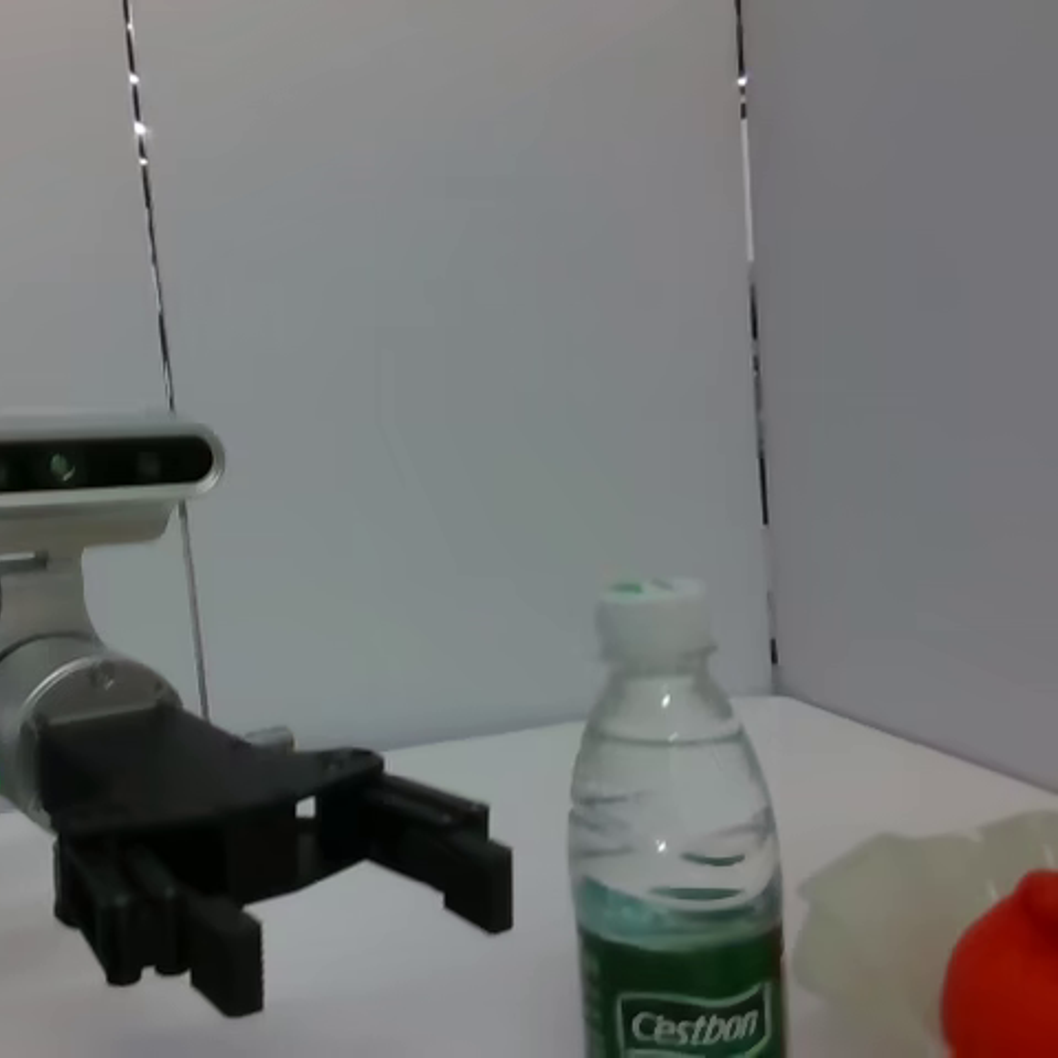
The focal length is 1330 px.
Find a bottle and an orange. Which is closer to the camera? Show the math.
Bottle: pixel (673, 836), depth ≈ 37.7 cm
Orange: pixel (1006, 979), depth ≈ 41.6 cm
Compare the depths: 37.7 < 41.6
Answer: bottle
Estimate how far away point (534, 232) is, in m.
0.910
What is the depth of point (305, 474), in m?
0.883
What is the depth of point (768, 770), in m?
0.790
